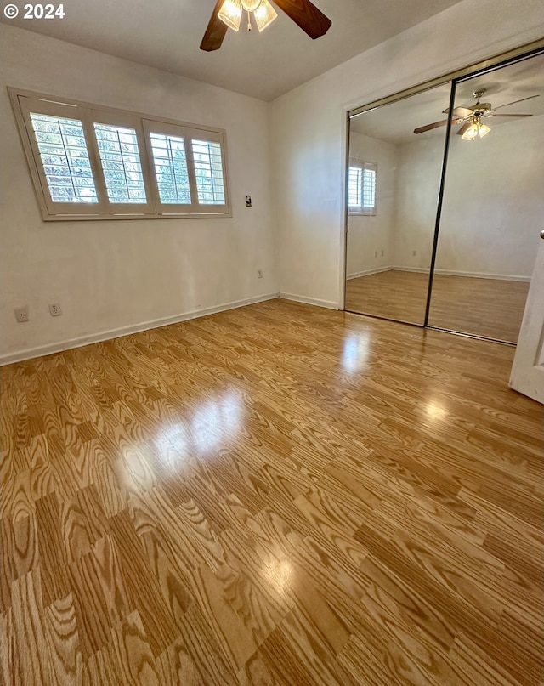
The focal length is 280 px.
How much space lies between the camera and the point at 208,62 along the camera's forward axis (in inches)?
99.2

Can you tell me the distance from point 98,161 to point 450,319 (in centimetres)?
361

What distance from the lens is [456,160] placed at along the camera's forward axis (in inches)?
159

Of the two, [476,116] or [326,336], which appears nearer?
[326,336]

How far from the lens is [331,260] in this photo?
334cm

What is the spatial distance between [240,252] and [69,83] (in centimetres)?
201

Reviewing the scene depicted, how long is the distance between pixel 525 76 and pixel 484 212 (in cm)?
205

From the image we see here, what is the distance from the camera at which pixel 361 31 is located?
221 cm

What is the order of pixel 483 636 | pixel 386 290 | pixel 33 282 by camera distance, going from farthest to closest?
1. pixel 386 290
2. pixel 33 282
3. pixel 483 636

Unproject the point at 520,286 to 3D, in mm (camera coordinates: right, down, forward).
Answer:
(3278, -751, 3734)

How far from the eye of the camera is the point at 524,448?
4.09 feet

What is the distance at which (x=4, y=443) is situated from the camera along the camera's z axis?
143cm

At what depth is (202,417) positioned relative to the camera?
1.57 meters

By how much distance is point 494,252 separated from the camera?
409 cm

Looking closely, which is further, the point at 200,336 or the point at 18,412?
the point at 200,336

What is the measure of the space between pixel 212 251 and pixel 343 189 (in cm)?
161

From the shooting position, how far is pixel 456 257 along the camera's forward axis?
445 centimetres

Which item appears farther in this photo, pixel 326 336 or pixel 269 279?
pixel 269 279

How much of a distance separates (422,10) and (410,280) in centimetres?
277

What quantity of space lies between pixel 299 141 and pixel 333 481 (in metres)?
3.60

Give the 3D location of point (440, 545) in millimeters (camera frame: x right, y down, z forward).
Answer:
(531, 636, 891)

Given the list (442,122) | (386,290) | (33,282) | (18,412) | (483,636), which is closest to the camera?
(483,636)

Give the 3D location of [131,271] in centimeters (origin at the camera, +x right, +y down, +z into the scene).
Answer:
(-139, -71, 281)
